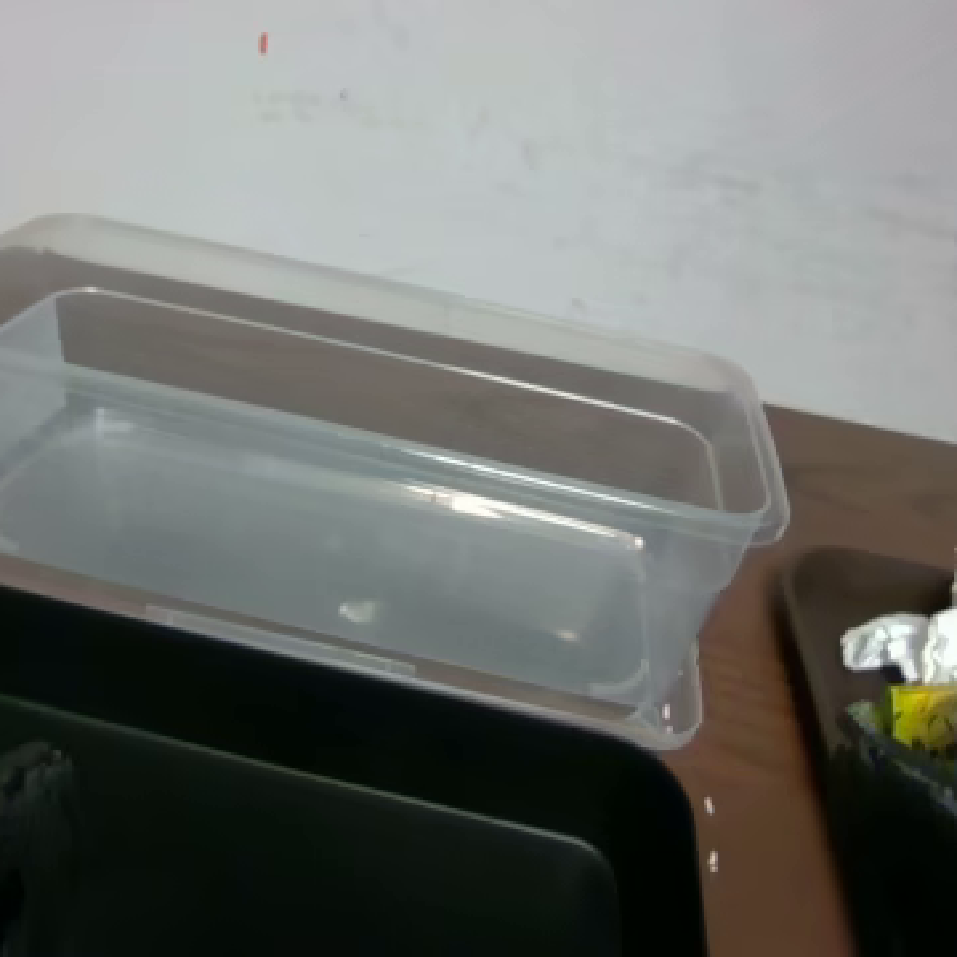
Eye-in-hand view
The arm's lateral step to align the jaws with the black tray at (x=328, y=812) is 3.8 cm to the left.
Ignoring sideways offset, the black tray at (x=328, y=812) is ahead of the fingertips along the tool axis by 13.0 cm.
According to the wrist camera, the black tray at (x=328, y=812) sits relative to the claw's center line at 14.5 cm down.
